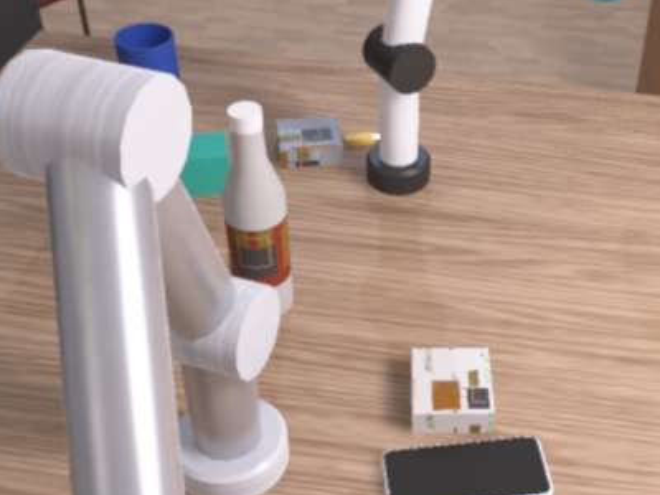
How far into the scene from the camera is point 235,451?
87.7 cm

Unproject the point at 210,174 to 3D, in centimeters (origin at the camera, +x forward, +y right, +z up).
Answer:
(122.3, -13.7, 8.6)

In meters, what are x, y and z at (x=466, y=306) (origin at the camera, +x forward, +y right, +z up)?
(1.071, 0.143, -0.062)

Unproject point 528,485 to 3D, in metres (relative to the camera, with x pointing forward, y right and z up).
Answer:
(0.875, 0.172, -0.208)

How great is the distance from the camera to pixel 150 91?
58.3cm

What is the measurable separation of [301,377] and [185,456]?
0.156 meters

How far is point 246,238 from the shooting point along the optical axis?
1.004 meters

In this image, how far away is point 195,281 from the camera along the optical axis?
723 mm

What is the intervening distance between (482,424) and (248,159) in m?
0.326

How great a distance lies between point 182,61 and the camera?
1498mm

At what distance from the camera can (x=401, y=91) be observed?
1139 millimetres

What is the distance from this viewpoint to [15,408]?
990 millimetres

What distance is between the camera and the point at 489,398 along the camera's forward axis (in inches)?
36.62

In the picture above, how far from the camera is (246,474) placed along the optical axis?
2.860 ft
